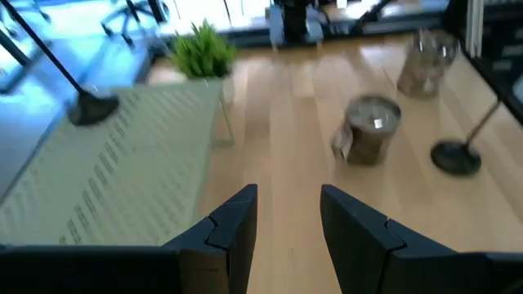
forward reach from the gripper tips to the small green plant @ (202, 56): 37.6 cm
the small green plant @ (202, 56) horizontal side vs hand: left
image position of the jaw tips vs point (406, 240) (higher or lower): higher
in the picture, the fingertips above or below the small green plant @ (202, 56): below
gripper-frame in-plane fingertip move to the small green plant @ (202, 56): 11.6 cm to the left and 5.1 cm up
